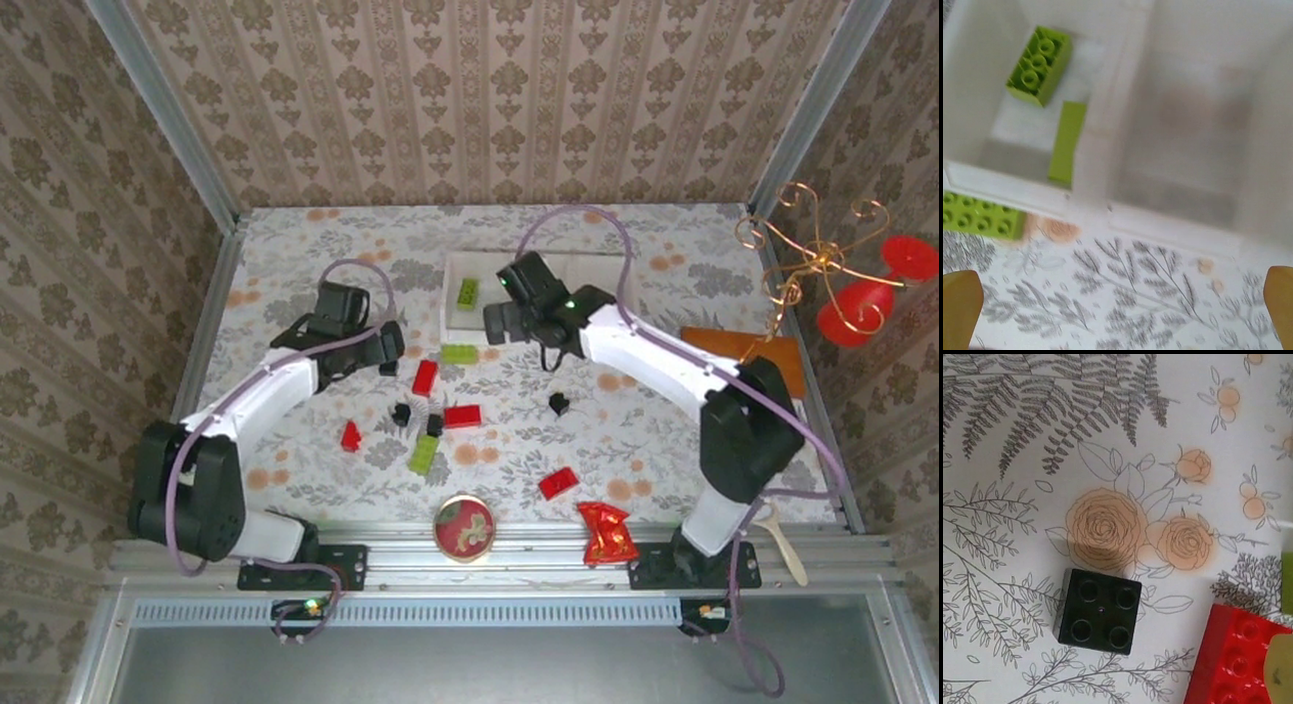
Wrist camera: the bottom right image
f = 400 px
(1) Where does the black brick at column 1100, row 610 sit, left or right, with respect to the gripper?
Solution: right
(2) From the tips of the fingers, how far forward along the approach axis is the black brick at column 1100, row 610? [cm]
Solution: 6.3
